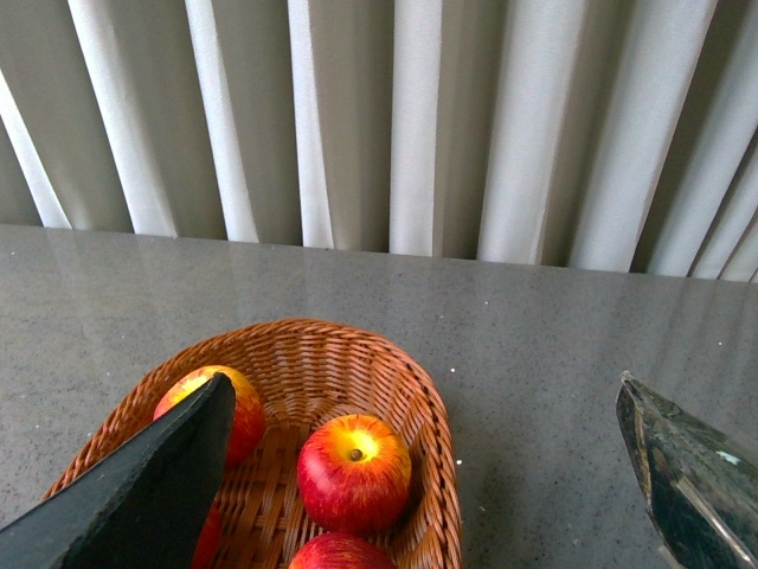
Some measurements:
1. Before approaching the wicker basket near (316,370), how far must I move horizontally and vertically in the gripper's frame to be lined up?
Left by 0.063m, down by 0.201m.
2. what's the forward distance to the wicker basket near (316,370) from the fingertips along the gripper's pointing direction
Roughly 0.251m.
